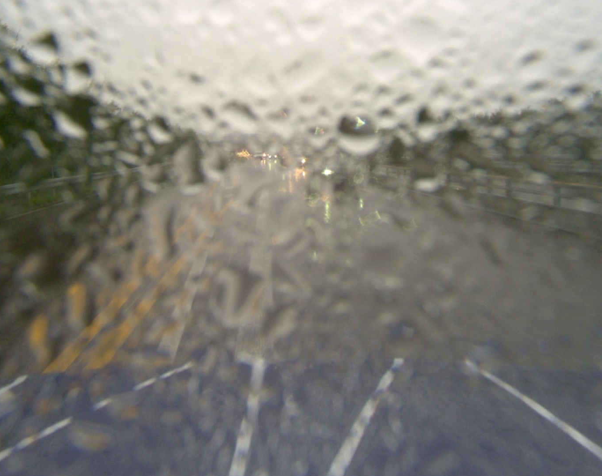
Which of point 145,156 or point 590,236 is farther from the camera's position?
point 145,156

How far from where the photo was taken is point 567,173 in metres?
17.8

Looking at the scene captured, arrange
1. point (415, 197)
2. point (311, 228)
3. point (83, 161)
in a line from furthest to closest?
point (83, 161) → point (415, 197) → point (311, 228)

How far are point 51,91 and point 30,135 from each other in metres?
3.89

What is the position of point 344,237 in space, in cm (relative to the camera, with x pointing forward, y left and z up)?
(812, -80, 5)

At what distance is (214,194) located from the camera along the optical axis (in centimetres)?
1642

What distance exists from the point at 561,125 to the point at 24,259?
206ft

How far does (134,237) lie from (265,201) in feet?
19.5

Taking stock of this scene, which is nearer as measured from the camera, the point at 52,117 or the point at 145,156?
the point at 52,117

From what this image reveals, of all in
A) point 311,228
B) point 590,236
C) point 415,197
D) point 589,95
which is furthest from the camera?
point 589,95

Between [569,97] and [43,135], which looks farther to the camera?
[569,97]

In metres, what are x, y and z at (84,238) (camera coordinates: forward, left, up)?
(8.19, 4.59, -0.01)

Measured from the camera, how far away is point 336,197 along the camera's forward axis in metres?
17.8

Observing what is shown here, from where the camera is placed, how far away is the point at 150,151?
5373cm

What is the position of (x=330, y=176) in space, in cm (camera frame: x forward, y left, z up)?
(1773, -120, 272)

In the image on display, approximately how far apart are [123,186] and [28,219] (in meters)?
11.2

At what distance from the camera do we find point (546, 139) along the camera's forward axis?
55.7 m

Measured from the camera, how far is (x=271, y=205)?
1256cm

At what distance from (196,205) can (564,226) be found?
9.61 m

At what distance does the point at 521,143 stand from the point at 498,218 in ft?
197

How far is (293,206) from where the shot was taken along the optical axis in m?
12.7

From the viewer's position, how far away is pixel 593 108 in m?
48.8

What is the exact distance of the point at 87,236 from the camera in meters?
8.33
